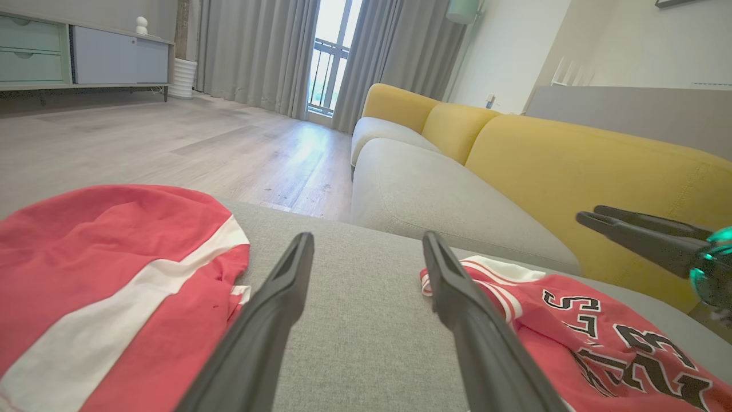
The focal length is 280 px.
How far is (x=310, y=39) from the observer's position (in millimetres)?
3174

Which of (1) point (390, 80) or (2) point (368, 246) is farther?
(1) point (390, 80)

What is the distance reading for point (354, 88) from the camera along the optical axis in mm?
3388

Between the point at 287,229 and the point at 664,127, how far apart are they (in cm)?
127.9

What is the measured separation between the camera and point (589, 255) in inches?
28.61

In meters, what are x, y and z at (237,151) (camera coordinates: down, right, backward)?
(-0.420, -0.802, -1.747)

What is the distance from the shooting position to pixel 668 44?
1172mm

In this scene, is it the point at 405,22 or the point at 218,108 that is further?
the point at 405,22

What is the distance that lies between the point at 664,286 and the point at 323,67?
12.096 ft

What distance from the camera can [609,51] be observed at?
1.489 metres

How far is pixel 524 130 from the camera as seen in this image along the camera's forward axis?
1192mm

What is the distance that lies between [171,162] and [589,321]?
1613 mm

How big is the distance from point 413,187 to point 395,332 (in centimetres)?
56.6

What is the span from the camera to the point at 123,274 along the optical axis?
0.194 m

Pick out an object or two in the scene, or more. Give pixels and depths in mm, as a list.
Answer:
- low cabinet (86,54): 1520 mm
- pale wooden floor (171,142): 1564 mm
- sofa (572,166): 872 mm

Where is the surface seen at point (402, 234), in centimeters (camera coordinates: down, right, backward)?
(3.6, 8.1, -61.2)

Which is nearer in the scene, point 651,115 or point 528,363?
point 528,363

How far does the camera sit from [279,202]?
126.0 cm
